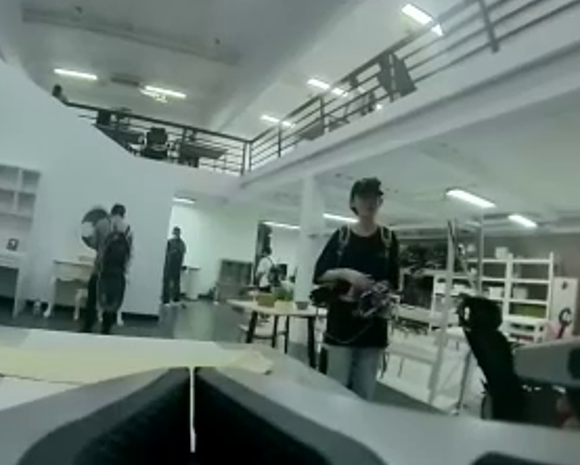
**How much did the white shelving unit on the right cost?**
Can't tell from the photo.

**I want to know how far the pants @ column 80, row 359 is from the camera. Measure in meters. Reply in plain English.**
Roughly 0.76 m from the viewpoint.

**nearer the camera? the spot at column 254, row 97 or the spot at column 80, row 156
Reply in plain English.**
Pretty sure it's the spot at column 80, row 156.

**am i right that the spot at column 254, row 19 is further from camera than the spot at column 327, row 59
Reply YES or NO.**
NO

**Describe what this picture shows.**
A bright indoor workspace with an upper level behind railings, where a person in a cap and dark top stands holding a bundle of equipment while other people stand farther back near tables and shelves.

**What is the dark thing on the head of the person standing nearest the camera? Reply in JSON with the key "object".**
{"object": "cap"}

